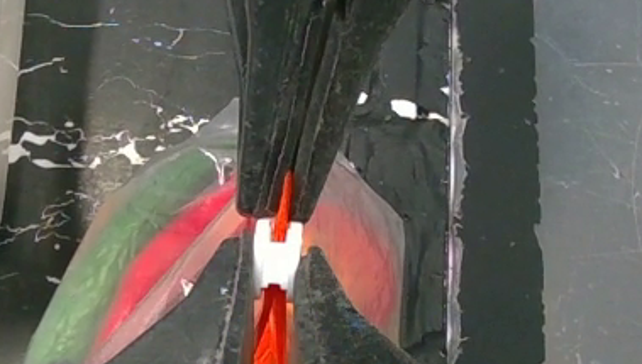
Give the depth of point column 581, row 112 relative to the camera.
A) 473 mm B) 2235 mm C) 4858 mm D) 1028 mm

A

Please tell me the depth of point column 334, row 149 as seen from the camera.
A) 66 mm B) 298 mm C) 140 mm

C

Find the distance between point column 248, row 300 and the camera.
A) 27 mm B) 56 mm C) 118 mm

C

depth of point column 117, row 7
A) 442 mm B) 204 mm C) 94 mm

A

What's the camera depth reading for point column 622, row 197?
A) 207 mm B) 308 mm C) 457 mm

C

distance from camera to point column 571, row 4?
A) 862 mm B) 503 mm C) 1476 mm

B

What distance separates point column 588, row 19 from the camera?
A) 957 mm B) 1828 mm C) 501 mm

C

